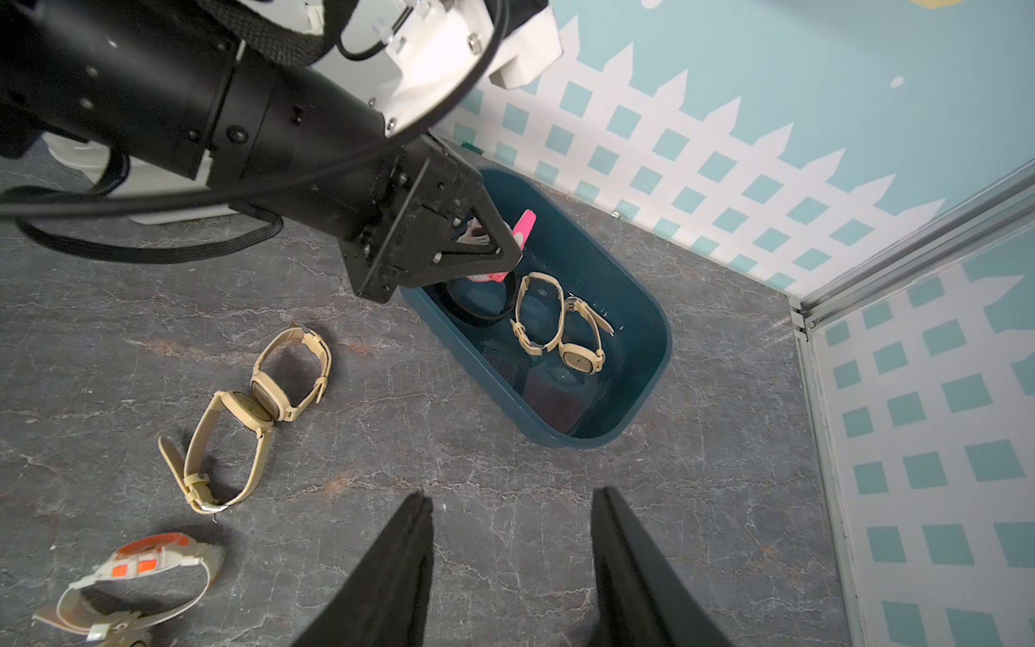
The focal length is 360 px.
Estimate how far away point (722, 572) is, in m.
0.299
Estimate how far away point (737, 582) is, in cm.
29.9
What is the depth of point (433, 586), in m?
0.244
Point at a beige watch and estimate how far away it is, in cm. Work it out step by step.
Location: (533, 349)
Edge pixels: (530, 354), (549, 275)
Size in pixels = √((549 − 530)² + (354 − 275)²) = 81 px
Physical size ≈ 7.6 cm
Depth = focal length × physical size / size in pixels = 360 × 7.6 / 81 = 33.8 cm
